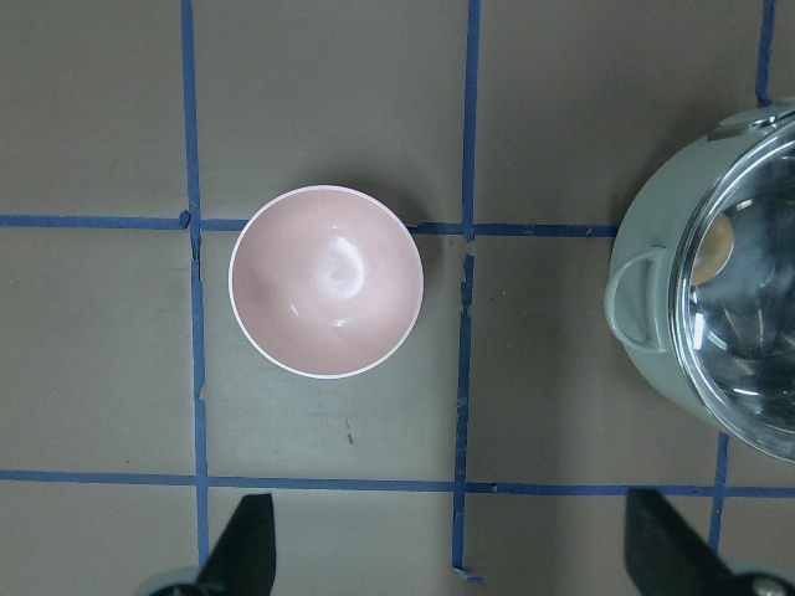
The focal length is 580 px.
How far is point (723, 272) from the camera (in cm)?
46.5
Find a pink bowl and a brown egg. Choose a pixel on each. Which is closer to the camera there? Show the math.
Pink bowl: pixel (327, 267), depth ≈ 50.1 cm
Brown egg: pixel (716, 247), depth ≈ 42.8 cm
Comparison: 42.8 < 50.1
Answer: brown egg
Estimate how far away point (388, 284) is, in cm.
49.2
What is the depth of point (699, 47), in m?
0.48
